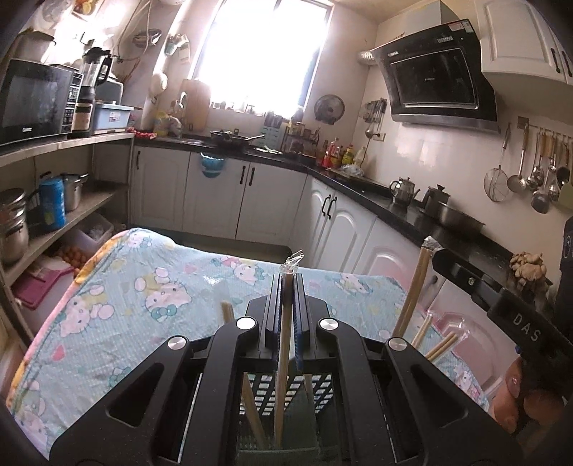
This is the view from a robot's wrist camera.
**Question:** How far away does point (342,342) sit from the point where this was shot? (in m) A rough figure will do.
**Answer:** The depth is 0.07 metres.

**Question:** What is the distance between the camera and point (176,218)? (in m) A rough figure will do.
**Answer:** 1.45 metres or so.

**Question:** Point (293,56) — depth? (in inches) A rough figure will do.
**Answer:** Somewhere near 66 inches.

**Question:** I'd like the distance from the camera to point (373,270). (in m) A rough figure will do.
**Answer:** I'd say 0.78 metres.

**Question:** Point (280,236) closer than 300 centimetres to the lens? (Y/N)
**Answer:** Y

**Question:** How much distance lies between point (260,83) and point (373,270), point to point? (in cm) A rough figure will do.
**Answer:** approx 190 centimetres

